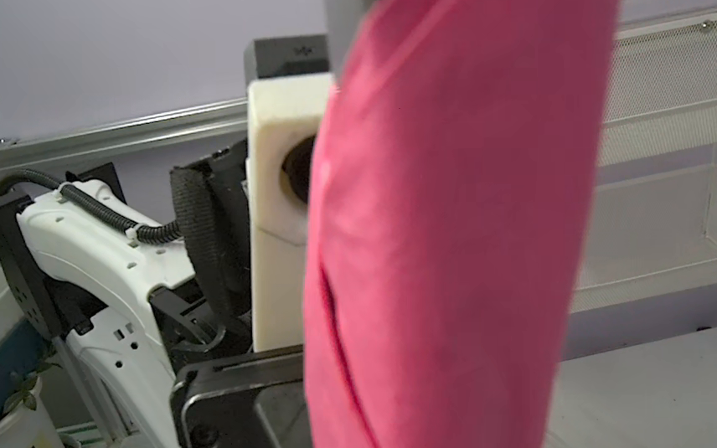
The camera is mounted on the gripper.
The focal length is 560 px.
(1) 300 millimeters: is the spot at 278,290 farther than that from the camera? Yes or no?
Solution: no
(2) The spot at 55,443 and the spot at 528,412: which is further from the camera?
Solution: the spot at 55,443
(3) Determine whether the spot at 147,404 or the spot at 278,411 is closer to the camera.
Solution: the spot at 278,411
